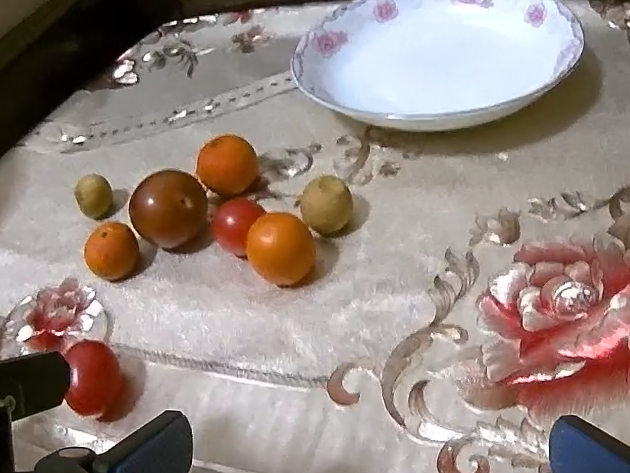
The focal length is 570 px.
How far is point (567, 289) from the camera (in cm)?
23.3
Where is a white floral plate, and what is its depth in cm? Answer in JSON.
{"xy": [437, 54], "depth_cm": 35.7}
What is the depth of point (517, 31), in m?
0.35
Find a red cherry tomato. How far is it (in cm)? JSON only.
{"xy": [233, 220], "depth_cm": 26.6}
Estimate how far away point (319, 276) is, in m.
0.27
